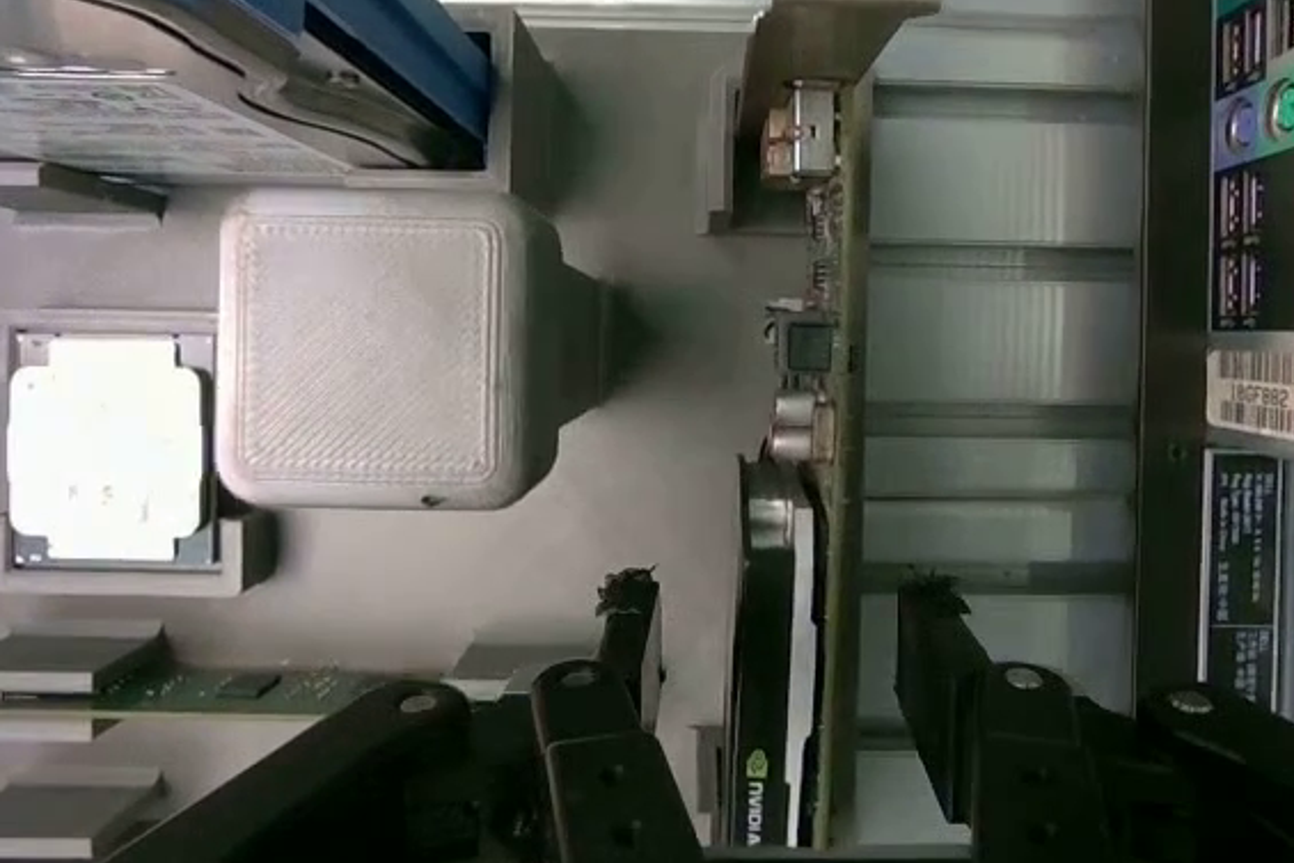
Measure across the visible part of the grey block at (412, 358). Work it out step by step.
Actual size ≈ 2.8 cm
Endpoints: (412, 191), (412, 509)
Size in pixels = 509 − 191 = 318 px
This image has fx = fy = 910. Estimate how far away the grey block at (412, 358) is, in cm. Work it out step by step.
Depth = focal length × actual size ÷ size in pixels = 910 × 2.8 ÷ 318 = 8.0 cm
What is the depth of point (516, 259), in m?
0.079
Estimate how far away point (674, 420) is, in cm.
22.0
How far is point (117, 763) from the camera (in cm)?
21.6
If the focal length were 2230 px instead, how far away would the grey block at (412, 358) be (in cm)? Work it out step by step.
Depth = focal length × actual size ÷ size in pixels = 2230 × 2.8 ÷ 318 = 19.6 cm
